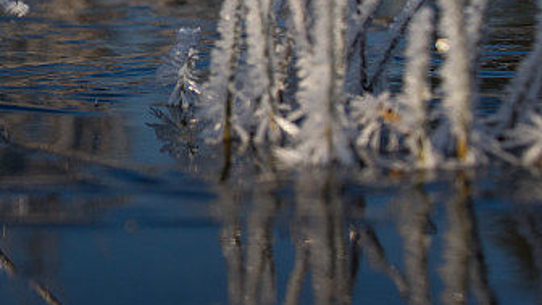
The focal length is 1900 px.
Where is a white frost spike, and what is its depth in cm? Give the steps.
Pixel: (418, 89)
Edges: (418, 10), (418, 167)
Span in pixels = 167 - 10 = 157 px
Physical span ≈ 7.0 cm
Depth = focal length * physical span / span in pixels = 1900 * 7.0 / 157 = 84.7 cm
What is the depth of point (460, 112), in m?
0.851
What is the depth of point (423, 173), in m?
0.852
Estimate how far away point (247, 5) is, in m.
0.881
